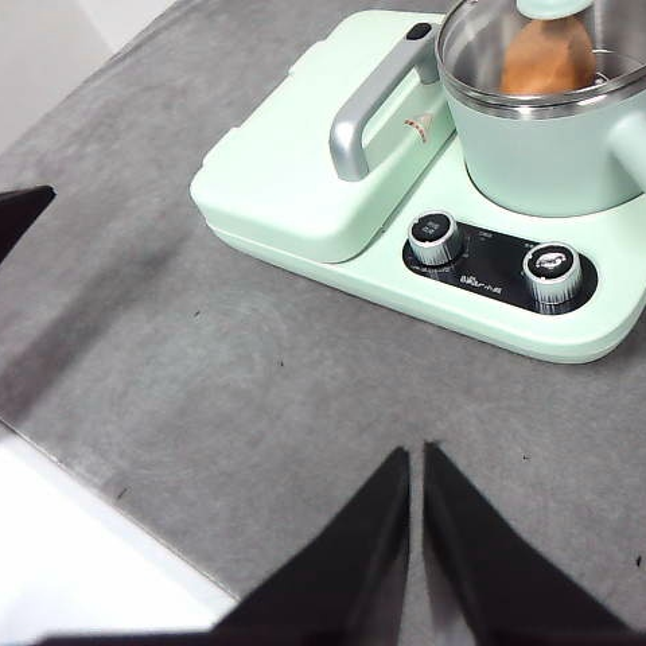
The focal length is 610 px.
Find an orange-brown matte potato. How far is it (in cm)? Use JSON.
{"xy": [547, 61], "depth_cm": 36.4}
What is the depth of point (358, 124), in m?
0.41
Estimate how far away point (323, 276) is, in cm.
45.2
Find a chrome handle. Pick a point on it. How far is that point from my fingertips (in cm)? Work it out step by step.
Where the fingertips would meet: pixel (418, 466), depth ≈ 12.3 cm
Chrome handle: pixel (377, 101), depth ≈ 41.3 cm
Forward = object depth - fingertip depth = 41.3 - 12.3 = 29.0 cm
Right of the fingertips ≈ -2.5 cm
Down from the fingertips ≈ -17.9 cm
Total distance = √(forward² + right² + down²) = √(29.0² + (-2.5)² + (-17.9)²) = 34.2 cm
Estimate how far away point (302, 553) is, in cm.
8.2
